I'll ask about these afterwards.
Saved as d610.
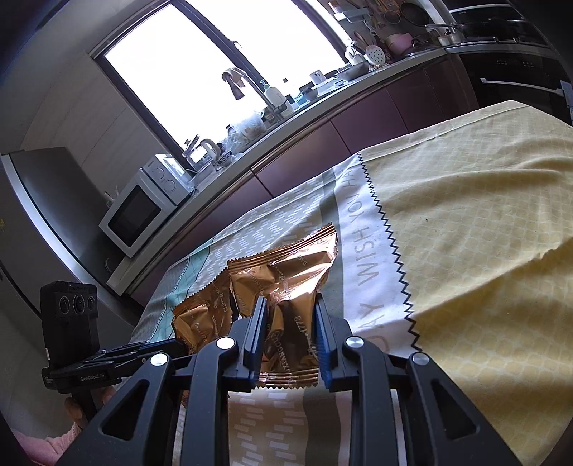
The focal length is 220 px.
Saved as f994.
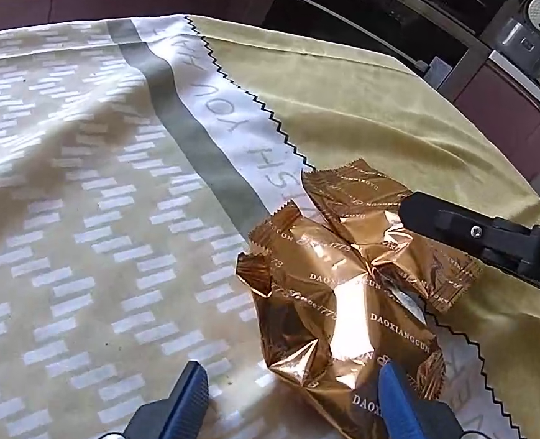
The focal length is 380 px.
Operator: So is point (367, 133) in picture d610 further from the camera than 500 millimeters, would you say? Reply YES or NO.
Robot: YES
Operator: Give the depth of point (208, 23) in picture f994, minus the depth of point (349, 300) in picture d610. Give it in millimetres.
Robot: 139 millimeters
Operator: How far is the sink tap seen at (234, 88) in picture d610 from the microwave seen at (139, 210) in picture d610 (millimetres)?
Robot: Approx. 714 millimeters
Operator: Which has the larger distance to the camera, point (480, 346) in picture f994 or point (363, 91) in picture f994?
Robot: Point (363, 91) in picture f994
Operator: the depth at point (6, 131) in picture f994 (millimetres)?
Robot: Approx. 153 millimeters
